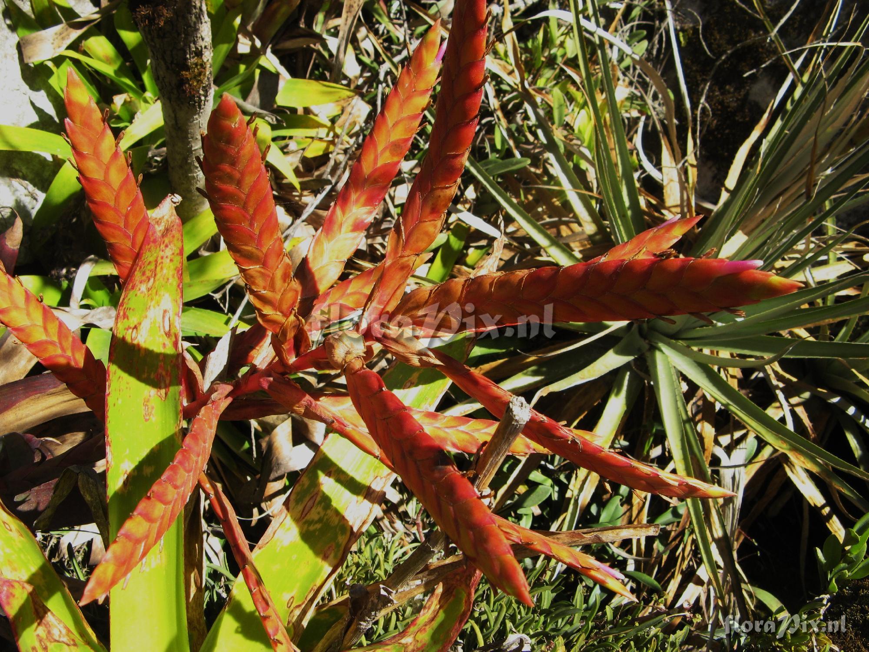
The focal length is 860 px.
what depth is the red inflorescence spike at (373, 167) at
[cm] 39.2 cm
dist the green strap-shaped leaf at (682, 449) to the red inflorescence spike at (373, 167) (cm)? 32.3 cm
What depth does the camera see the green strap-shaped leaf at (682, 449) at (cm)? 59.4 cm
